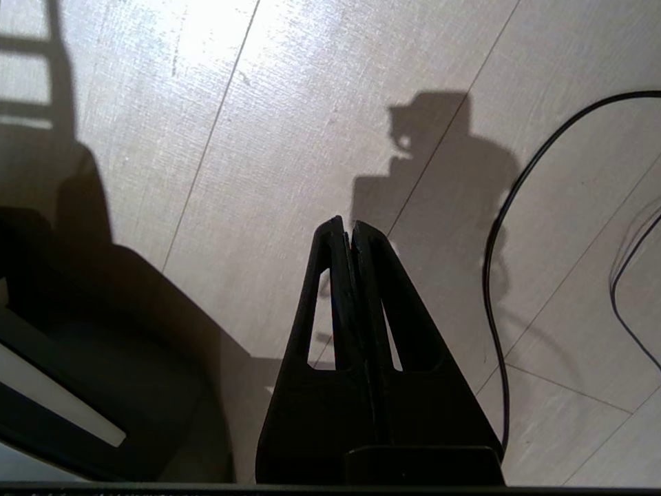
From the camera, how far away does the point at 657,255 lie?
487 millimetres

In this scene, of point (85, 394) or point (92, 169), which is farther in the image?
point (92, 169)

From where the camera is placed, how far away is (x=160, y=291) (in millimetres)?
480

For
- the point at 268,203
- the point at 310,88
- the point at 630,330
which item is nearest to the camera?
the point at 310,88

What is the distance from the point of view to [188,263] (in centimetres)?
46.7

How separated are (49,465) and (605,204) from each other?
1.693ft

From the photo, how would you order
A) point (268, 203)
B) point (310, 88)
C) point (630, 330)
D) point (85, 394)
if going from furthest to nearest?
point (630, 330) → point (268, 203) → point (310, 88) → point (85, 394)

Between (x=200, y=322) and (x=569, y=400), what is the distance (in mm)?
469

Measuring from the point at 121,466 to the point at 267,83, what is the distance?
32.0 cm

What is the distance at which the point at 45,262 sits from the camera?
46.1 cm

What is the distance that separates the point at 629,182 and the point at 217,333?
1.509 feet

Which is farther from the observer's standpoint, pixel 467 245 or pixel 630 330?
pixel 630 330

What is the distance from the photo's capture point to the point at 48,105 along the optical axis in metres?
0.396

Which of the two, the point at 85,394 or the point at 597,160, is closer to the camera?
the point at 85,394

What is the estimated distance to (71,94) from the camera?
0.393 m

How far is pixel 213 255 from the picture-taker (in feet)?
1.523

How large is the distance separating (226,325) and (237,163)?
0.613 feet

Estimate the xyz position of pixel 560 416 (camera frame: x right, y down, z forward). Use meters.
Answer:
(0.296, 0.217, 0.580)

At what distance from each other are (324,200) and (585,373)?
1.283ft

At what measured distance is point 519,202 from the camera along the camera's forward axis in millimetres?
452

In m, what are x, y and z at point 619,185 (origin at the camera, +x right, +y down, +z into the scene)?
(0.287, -0.062, 0.450)

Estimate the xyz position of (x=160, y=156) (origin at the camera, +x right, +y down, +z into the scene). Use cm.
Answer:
(-16.3, -8.8, 42.1)

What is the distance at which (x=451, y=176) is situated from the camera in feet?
1.435
